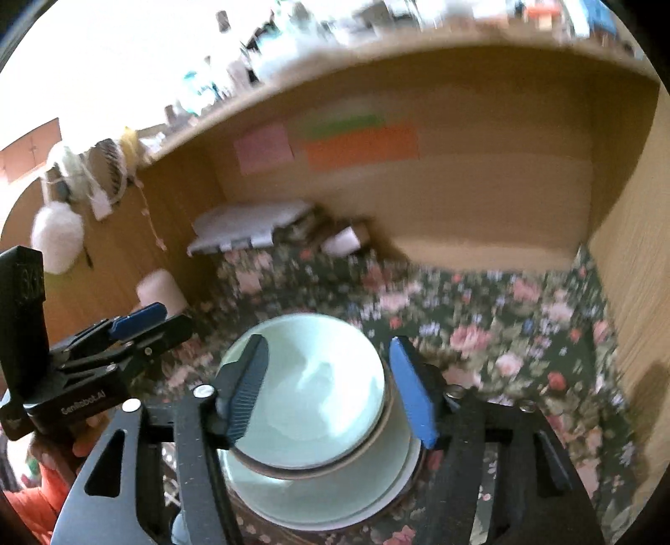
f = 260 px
Input: Which is at less depth: the spot at (253, 117) or the spot at (194, 195)?
Output: the spot at (253, 117)
Input: I need to know if the spot at (351, 375) is closer than 400 millimetres to the camera. Answer yes or no.
Output: yes
Input: depth of the spot at (380, 98)
Answer in millimetres. Say it as you would aloud.
Output: three hundred thirty-three millimetres
Input: How far is the spot at (253, 117) to the spot at (412, 330) (millimetres)? Say it as you would aloud.
Output: four hundred eighty-nine millimetres
Input: Which one is deeper in the image, the spot at (205, 123) or the spot at (448, 178)?
Output: the spot at (448, 178)
